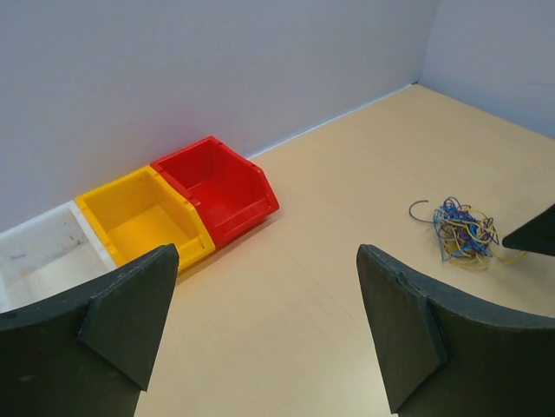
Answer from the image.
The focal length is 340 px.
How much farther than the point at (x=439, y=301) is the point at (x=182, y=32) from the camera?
about 39.3 cm
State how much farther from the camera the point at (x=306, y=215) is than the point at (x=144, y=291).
about 44.5 cm
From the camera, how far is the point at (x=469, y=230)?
about 47.5 cm
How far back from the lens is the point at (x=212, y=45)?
about 51.4 cm
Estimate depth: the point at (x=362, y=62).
about 73.2 cm
